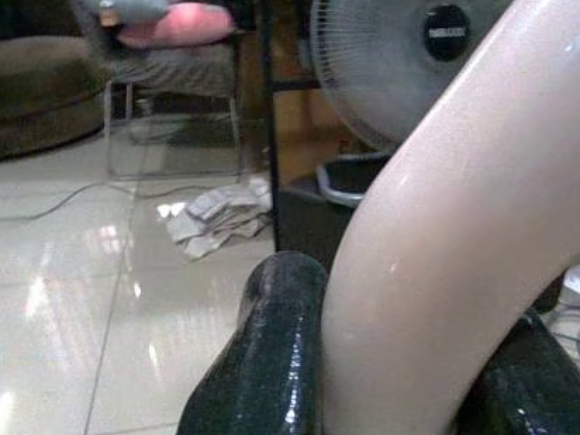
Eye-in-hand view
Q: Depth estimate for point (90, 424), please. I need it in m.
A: ~1.021 m
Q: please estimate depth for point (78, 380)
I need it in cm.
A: ~111.9 cm
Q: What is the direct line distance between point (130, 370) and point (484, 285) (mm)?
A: ~1159 mm
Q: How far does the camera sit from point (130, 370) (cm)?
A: ~113.1 cm
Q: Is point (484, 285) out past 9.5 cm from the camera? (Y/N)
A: N
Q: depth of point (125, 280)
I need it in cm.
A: ~140.4 cm
